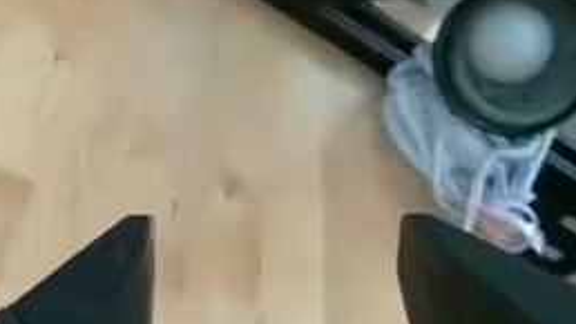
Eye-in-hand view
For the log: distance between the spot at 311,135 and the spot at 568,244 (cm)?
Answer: Approx. 39.6 centimeters.
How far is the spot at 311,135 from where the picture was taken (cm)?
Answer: Approx. 54.7 centimeters.
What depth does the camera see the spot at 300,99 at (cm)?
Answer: Approx. 56.6 centimeters.
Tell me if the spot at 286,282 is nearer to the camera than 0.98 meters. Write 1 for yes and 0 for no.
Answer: 1
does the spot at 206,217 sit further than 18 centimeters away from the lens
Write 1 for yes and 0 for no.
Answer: 1
